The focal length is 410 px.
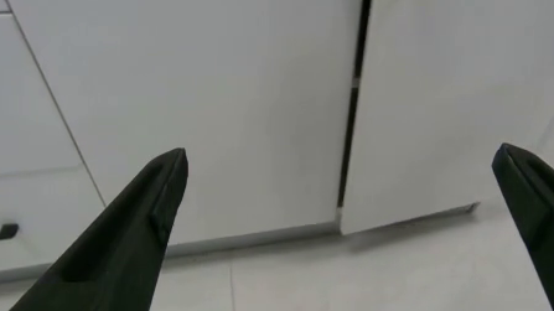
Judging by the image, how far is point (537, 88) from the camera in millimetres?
634

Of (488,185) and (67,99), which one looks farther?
(488,185)

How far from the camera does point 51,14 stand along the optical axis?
0.47m

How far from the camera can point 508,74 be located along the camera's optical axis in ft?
1.99

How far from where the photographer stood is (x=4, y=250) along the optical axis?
2.227 feet

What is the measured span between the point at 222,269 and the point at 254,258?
66mm

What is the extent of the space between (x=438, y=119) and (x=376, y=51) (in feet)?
0.57

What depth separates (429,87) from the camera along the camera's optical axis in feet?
1.96

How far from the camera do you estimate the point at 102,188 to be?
628 millimetres

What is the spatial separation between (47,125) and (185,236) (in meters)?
0.28

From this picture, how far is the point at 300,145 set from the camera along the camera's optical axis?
62.9cm

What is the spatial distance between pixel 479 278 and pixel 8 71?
0.84m

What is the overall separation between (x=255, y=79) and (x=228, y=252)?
0.41m

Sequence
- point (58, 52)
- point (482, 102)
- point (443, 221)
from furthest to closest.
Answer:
point (443, 221)
point (482, 102)
point (58, 52)

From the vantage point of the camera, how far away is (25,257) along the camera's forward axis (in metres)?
0.69

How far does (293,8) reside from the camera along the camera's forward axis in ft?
1.63

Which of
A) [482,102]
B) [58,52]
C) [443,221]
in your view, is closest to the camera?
[58,52]

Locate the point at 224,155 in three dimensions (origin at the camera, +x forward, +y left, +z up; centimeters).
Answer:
(62.0, 7.7, -0.1)

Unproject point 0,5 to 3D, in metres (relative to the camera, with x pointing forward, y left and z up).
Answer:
(0.459, 0.285, 0.154)

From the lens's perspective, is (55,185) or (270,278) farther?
(270,278)

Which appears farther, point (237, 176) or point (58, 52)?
point (237, 176)

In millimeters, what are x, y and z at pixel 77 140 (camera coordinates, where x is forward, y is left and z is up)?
(571, 266, 19)

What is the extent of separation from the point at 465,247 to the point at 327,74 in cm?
52.1
